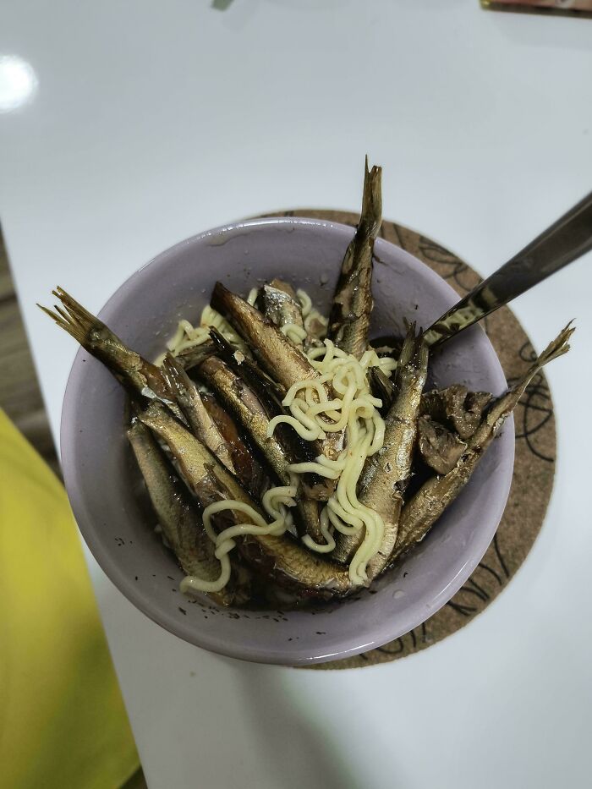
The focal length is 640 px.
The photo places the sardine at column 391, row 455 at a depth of 22.9 centimeters.
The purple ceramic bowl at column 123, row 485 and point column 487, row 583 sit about 14.6 centimeters from each other.
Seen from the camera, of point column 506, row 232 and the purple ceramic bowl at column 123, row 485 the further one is point column 506, row 232.
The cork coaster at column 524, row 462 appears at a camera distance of 26.7 centimeters.
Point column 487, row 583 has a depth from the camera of 25.4 centimeters.
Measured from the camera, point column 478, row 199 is 31.3 centimeters away.
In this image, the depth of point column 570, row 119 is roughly 33.3 centimeters.
